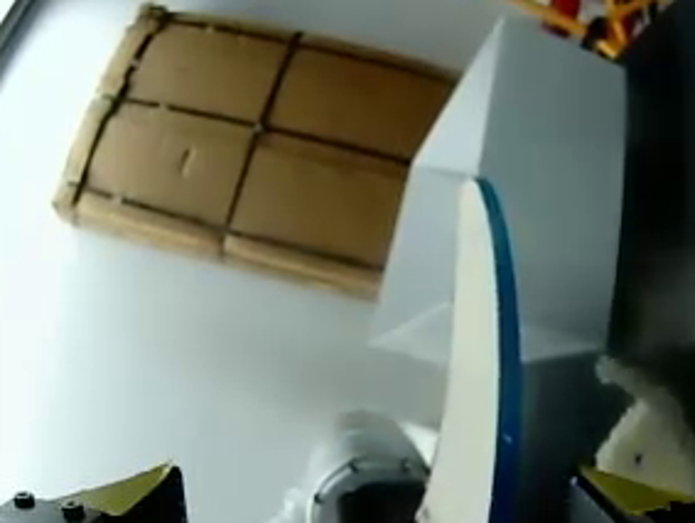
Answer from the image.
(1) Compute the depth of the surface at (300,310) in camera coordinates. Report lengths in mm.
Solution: Approximately 1566 millimeters.
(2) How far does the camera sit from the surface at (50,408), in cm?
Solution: The surface at (50,408) sits about 142.0 centimeters away.
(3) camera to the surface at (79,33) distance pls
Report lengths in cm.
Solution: About 169.2 centimeters.
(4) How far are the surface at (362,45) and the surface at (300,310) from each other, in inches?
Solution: Close to 35.4 inches.
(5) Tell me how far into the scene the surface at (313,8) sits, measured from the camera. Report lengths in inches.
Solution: It's 70.0 inches away.
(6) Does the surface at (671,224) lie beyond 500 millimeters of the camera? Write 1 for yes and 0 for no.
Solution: 0
